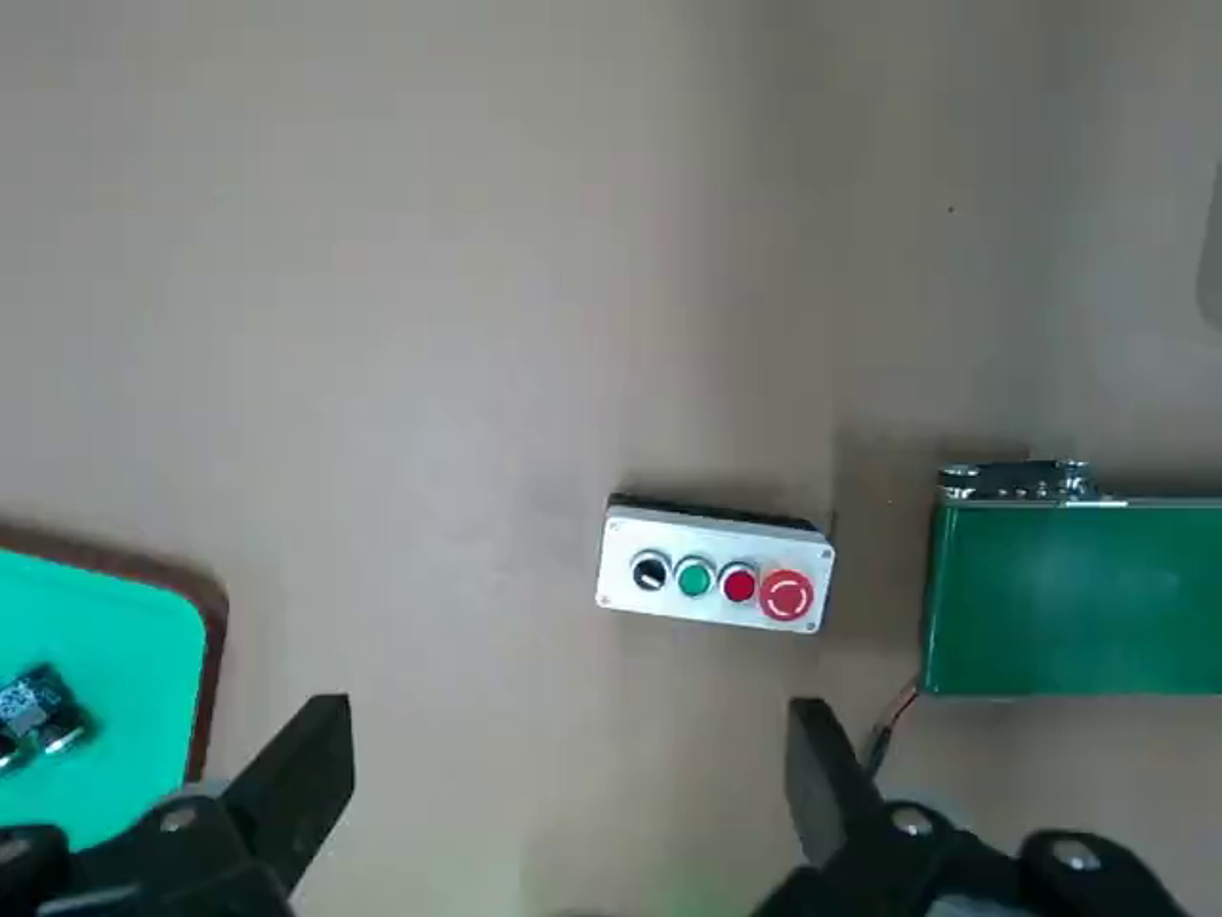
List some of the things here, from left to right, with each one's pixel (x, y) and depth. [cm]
- small black metal part: [39, 713]; 60.7 cm
- green tray: [140, 658]; 62.1 cm
- push button control box: [657, 558]; 54.4 cm
- small black metal part: [1020, 480]; 55.6 cm
- green metal box: [1041, 581]; 55.1 cm

